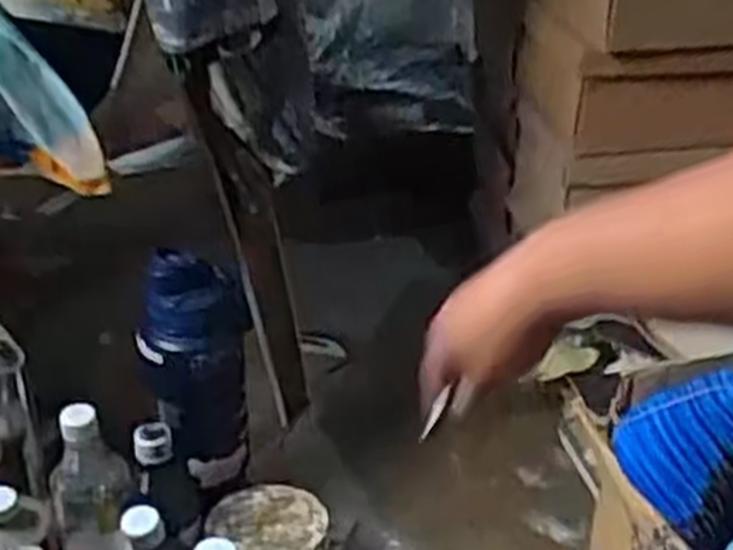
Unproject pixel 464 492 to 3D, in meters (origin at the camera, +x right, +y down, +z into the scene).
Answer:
(0.101, 0.223, 1.088)

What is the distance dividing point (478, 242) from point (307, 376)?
0.419 meters

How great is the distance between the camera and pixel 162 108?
3.061 ft

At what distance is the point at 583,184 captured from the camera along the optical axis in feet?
3.512

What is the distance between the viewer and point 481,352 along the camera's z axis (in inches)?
22.22

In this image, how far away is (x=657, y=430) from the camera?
0.827 m

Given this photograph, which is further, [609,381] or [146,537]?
[609,381]

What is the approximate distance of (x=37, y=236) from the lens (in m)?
1.466

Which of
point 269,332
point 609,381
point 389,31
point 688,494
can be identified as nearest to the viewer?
point 688,494

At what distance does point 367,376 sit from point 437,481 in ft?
0.637

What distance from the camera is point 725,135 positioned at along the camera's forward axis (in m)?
1.064

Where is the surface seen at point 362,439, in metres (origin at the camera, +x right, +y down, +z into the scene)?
(-0.003, 0.178, 1.160)

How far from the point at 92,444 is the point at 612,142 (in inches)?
21.98

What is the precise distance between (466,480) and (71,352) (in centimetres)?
50.4

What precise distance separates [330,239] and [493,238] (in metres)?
0.227

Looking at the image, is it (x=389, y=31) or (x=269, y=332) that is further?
(x=389, y=31)

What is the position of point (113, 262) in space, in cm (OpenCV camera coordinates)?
(-33.8, -1.5, 147.7)

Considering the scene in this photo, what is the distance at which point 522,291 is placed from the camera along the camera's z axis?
0.528 m

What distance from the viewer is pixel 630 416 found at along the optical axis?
0.860 meters

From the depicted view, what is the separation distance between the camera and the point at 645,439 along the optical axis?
82.3cm

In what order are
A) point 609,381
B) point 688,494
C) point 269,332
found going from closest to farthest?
point 688,494 < point 609,381 < point 269,332

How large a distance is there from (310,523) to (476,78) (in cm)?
68.1

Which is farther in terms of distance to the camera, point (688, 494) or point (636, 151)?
point (636, 151)
